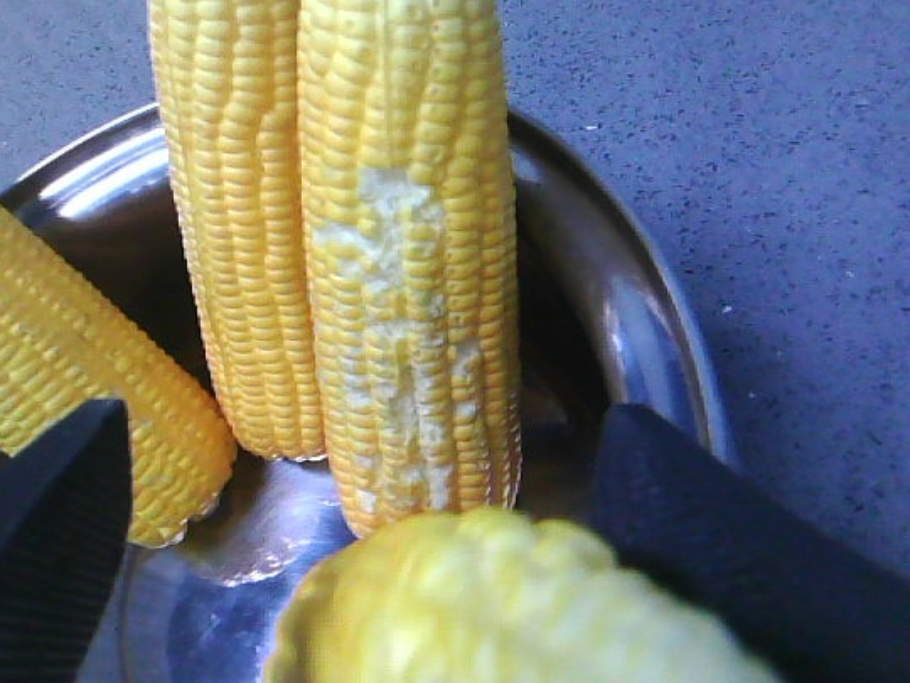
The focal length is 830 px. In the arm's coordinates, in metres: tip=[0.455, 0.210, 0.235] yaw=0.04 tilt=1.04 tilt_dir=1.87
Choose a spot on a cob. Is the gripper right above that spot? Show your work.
Cob: at (410, 238)
Going straight down, the gripper lands at: (587, 668)
Error right in the picture ≈ -0.002 m
Error up in the picture ≈ 0.058 m
Picture right, in the arm's axes = (cos(yaw), sin(yaw)) = (cos(0.04), sin(0.04)) = (0.999, 0.040)
Picture up, in the arm's axes = (-sin(yaw), cos(yaw)) = (-0.040, 0.999)
Move = error right × picture right + error up × picture up = -0.002 × (0.999, 0.040) + 0.058 × (-0.040, 0.999) = (-0.004, 0.058) m
Target = tip + move = (0.455, 0.210) + (-0.004, 0.058) = (0.451, 0.268) m
Distance to move = √((-0.004)² + 0.058²) = 0.058 m
Lined up (within 0.02 m)? 0.058 ≥ 0.02, so no
